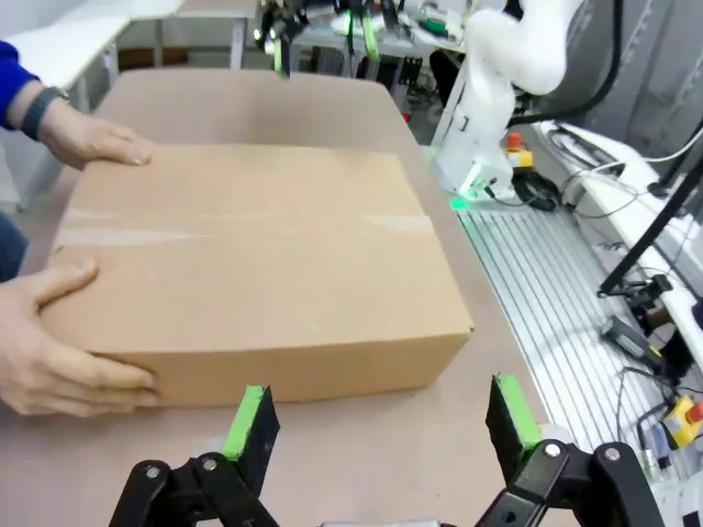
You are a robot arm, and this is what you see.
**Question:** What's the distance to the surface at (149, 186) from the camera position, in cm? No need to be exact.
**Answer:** About 34cm.

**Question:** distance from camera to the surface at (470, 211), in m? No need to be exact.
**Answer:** The depth is 0.80m.

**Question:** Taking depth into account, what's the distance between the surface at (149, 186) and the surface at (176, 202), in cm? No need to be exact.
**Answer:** It's about 4cm.

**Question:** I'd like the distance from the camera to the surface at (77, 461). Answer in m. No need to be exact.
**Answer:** I'd say 0.26m.

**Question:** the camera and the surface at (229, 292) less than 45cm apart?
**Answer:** yes

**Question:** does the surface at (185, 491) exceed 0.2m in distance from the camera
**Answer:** no

